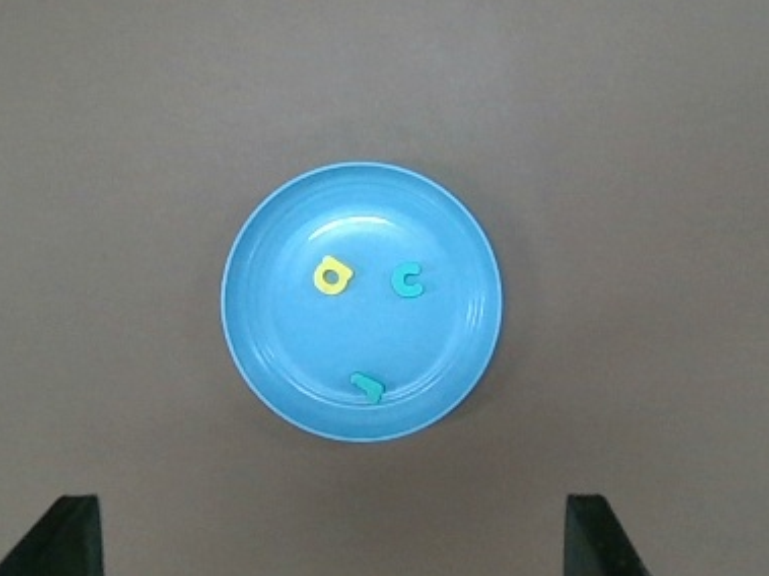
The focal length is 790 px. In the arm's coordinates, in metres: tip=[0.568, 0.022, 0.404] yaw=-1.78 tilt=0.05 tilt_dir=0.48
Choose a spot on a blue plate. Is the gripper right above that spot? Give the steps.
Blue plate: at (364, 280)
Going straight down, the gripper lands at: (392, 273)
Gap right in the picture ≈ -0.021 m
Gap up in the picture ≈ -0.004 m
Picture right, in the arm's axes = (cos(yaw), sin(yaw)) = (cos(-1.78), sin(-1.78)) = (-0.208, -0.978)
Picture up, in the arm's axes = (-sin(yaw), cos(yaw)) = (0.978, -0.208)
Move = gap right × picture right + gap up × picture up = -0.021 × (-0.208, -0.978) + (-0.004) × (0.978, -0.208) = (0.000, 0.021) m
Target = tip + move = (0.568, 0.022) + (0.000, 0.021) = (0.568, 0.043) m
Distance to move = √(0.000² + 0.021²) = 0.021 m
Lined up (within 0.02 m)? 0.021 ≥ 0.02, so no
